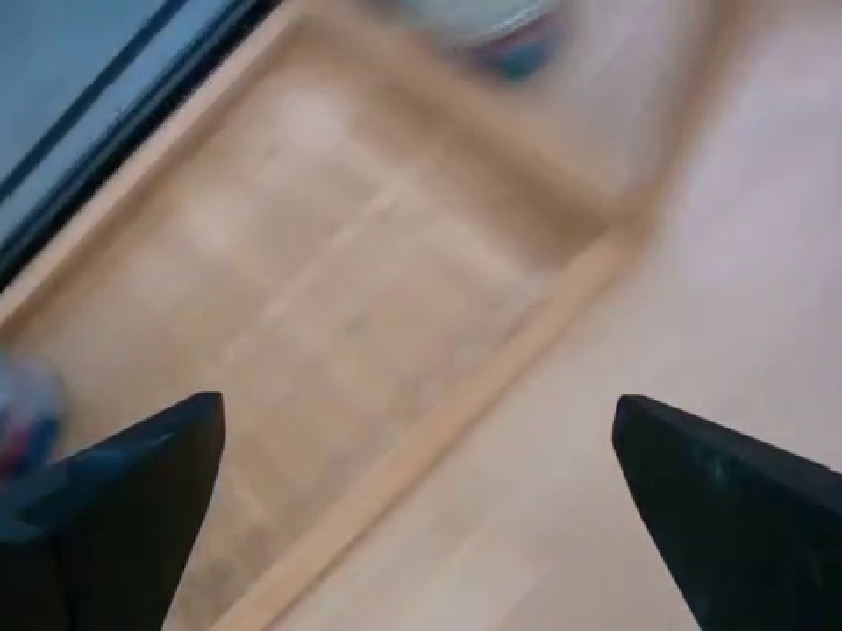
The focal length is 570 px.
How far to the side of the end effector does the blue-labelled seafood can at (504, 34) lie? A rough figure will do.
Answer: 0.06m right
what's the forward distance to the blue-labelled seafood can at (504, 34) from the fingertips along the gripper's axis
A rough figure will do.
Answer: 0.20m
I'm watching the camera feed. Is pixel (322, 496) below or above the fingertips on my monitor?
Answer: below
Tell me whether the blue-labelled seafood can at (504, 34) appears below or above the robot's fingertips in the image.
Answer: above
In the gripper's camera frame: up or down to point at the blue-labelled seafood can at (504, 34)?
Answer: up
